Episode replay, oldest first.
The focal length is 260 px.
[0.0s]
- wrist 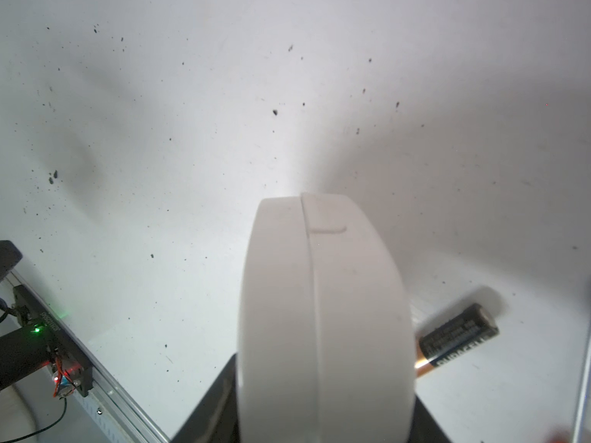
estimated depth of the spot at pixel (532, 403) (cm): 11.7
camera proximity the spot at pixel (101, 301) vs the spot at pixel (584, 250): spot at pixel (584, 250)
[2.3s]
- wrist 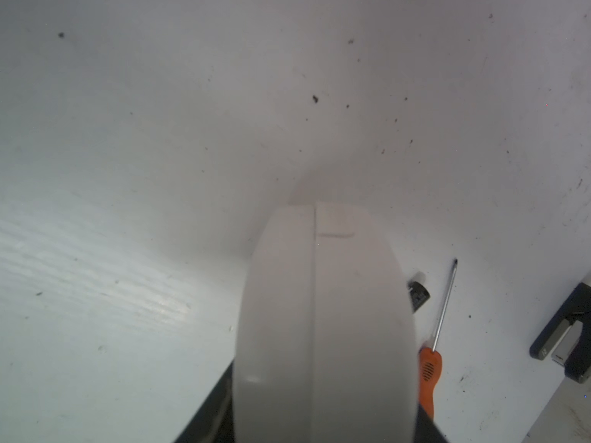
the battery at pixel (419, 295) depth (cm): 17.4
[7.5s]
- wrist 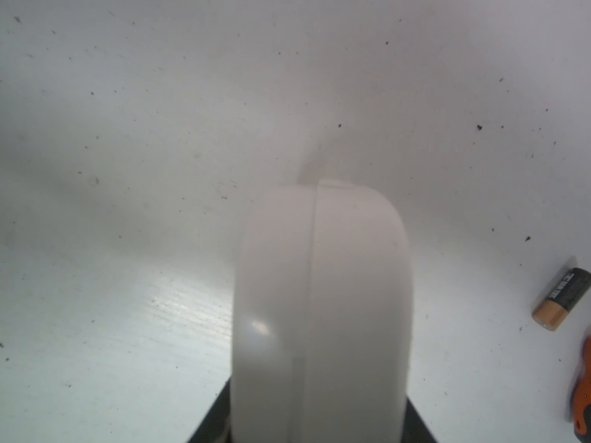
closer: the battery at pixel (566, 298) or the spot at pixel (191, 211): spot at pixel (191, 211)
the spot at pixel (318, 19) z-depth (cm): 12.8
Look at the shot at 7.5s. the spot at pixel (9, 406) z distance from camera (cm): 12.6
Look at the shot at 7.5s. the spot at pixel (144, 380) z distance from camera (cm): 13.7
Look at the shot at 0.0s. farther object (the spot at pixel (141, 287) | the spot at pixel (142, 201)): spot at pixel (141, 287)
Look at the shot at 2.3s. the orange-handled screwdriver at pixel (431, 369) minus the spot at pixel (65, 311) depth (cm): 9.4
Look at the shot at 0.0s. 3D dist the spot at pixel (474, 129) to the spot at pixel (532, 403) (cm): 12.3
